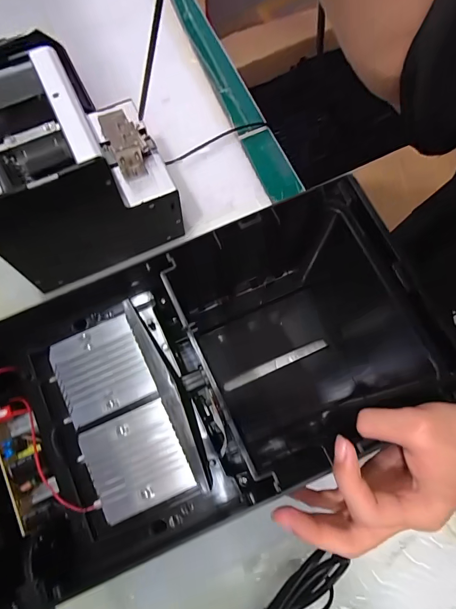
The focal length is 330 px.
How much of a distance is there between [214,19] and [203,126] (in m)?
1.475

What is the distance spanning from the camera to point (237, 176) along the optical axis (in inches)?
18.01

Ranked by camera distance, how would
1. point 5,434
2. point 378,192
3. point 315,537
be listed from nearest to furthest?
point 315,537, point 5,434, point 378,192

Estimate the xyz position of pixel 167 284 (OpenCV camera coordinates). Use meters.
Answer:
(-0.047, -0.009, 0.255)

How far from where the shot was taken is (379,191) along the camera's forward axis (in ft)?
2.826

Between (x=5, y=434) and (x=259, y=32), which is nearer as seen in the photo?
(x=5, y=434)

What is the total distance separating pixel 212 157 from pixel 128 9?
331mm

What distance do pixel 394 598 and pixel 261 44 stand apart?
1.188m

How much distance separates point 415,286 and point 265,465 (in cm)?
20.2

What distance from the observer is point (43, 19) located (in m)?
0.596

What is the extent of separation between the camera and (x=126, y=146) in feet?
1.142

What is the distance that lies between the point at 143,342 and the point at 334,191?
0.196 meters

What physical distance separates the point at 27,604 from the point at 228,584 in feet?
0.595

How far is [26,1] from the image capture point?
58.7 cm

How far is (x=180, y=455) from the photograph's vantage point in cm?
22.2

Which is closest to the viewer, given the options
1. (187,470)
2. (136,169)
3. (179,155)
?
(187,470)

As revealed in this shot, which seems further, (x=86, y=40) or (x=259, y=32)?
(x=259, y=32)

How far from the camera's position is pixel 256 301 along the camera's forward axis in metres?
0.381

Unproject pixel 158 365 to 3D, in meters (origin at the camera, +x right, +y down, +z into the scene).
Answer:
(-0.052, 0.048, 0.236)

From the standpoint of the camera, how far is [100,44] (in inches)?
24.82

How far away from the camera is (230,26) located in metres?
1.709

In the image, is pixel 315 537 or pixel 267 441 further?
pixel 267 441

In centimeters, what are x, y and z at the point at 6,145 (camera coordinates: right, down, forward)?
(-18.9, -12.6, 30.6)
